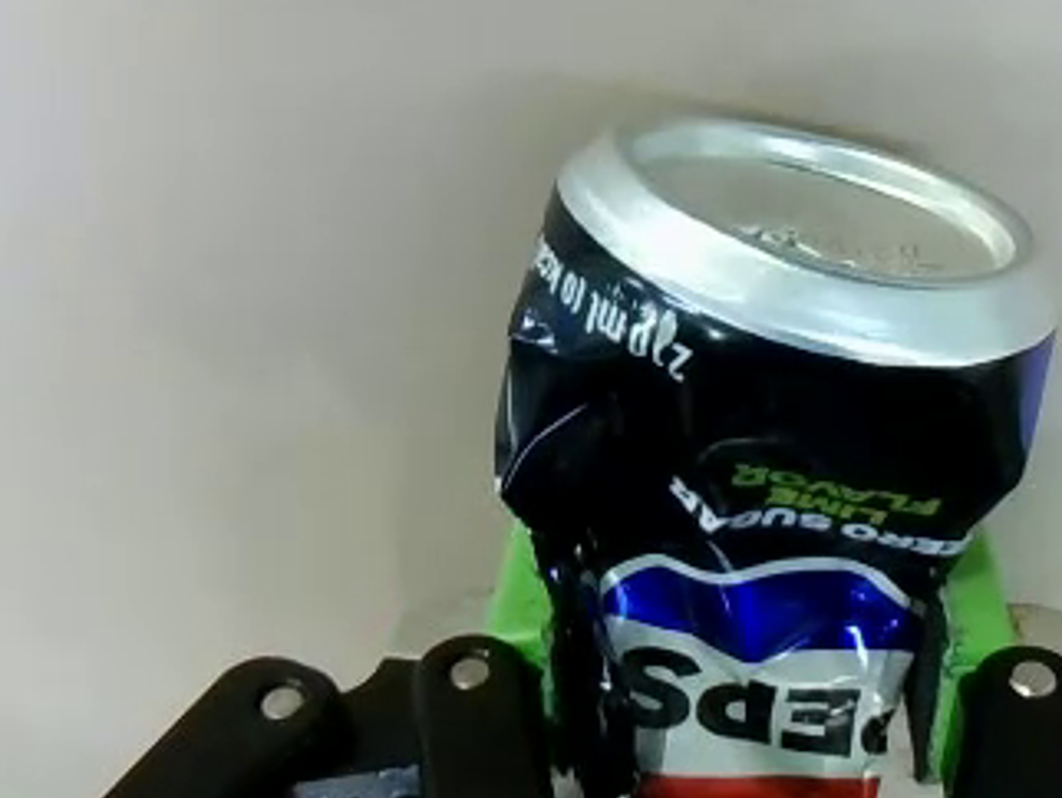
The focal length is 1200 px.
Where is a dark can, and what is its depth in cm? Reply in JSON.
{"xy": [786, 331], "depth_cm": 10.3}
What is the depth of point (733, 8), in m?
0.138
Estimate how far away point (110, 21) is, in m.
0.141
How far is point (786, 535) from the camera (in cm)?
11.0
